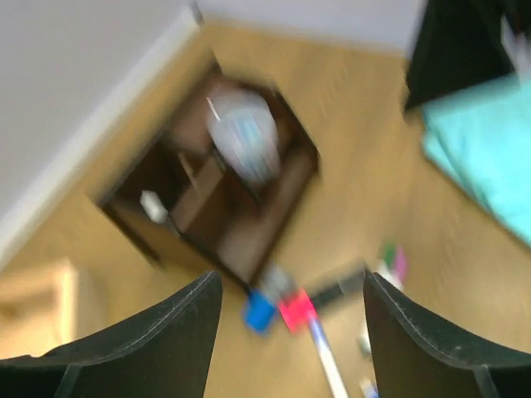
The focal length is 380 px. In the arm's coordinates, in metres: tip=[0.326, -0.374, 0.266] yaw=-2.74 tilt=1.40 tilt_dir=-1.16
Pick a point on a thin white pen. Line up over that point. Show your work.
Thin white pen: pixel (340, 395)
Spot straight below the gripper: (325, 381)
Gap right in the image ≈ 0.014 m
Gap up in the image ≈ -0.015 m
Image right, in the arm's axes = (cos(yaw), sin(yaw)) = (cos(-2.74), sin(-2.74)) = (-0.920, -0.391)
Image up, in the arm's axes = (-sin(yaw), cos(yaw)) = (0.391, -0.920)
Move = gap right · image right + gap up · image up = 0.014 · (-0.920, -0.391) + (-0.015) · (0.391, -0.920) = (-0.019, 0.008) m
Goal = tip + move = (0.326, -0.374) + (-0.019, 0.008) = (0.307, -0.366) m
Distance to move = √((-0.019)² + 0.008²) = 0.021 m
Lined up before the move (within 0.02 m)? 0.021 ≥ 0.02, so no
